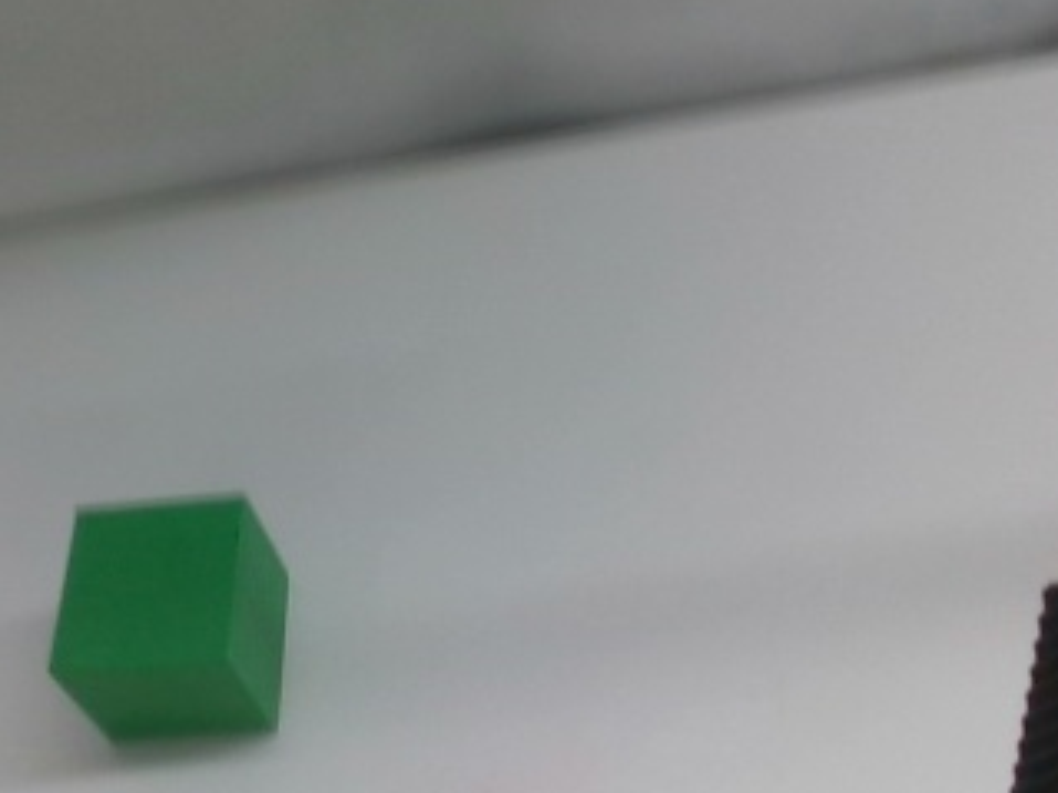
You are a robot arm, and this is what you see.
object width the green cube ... 6.8 centimetres
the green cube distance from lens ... 39.7 centimetres
